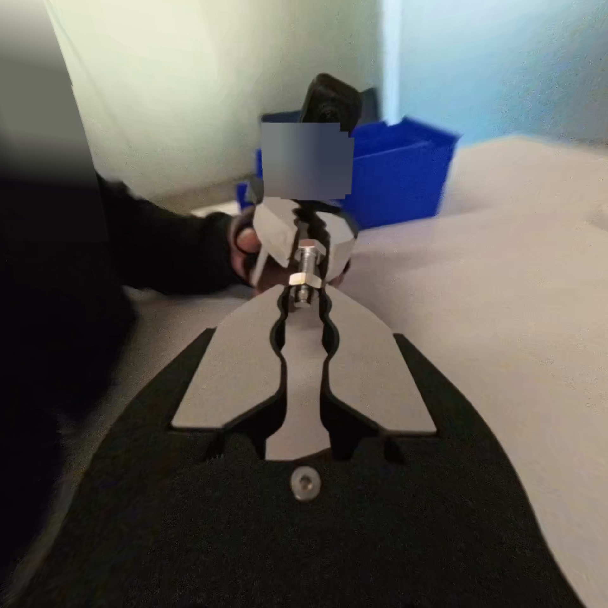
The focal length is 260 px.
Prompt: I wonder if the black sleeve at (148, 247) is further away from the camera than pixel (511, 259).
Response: Yes.

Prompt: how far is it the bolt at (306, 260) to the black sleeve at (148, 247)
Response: 27.7 cm.

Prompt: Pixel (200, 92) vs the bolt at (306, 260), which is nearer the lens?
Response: The bolt at (306, 260).

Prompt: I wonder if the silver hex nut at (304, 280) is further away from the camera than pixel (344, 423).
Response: Yes.

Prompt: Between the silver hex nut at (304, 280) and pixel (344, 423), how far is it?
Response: 7.4 cm.

